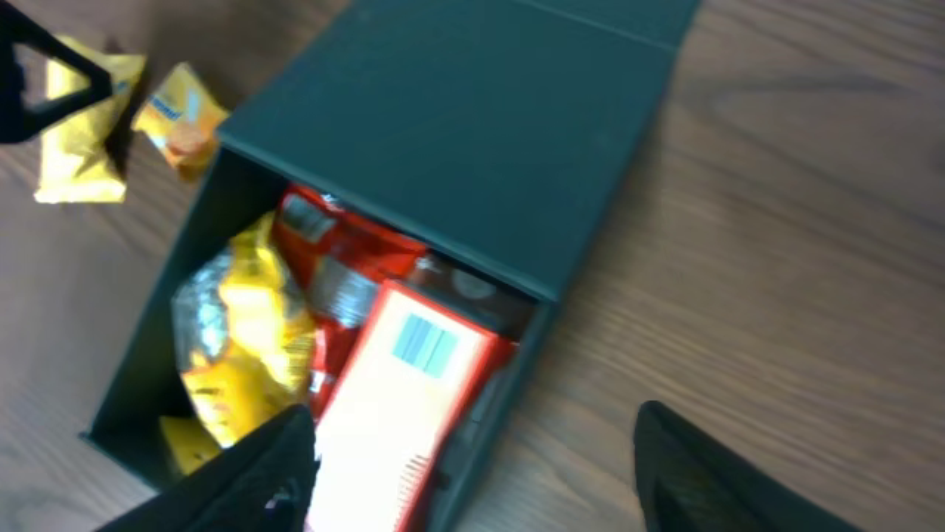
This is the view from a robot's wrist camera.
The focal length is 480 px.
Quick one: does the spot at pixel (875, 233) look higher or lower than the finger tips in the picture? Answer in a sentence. The spot at pixel (875, 233) is higher in the picture.
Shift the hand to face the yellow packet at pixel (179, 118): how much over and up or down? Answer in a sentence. To center the yellow packet at pixel (179, 118) on the tool axis, the gripper moves 20.2 centimeters left and 2.5 centimeters up.
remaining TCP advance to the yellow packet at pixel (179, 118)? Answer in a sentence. The gripper's remaining advance to be level with the yellow packet at pixel (179, 118) is 26.9 centimeters.
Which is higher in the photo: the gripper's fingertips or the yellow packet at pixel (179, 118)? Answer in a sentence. The yellow packet at pixel (179, 118) is higher in the photo.
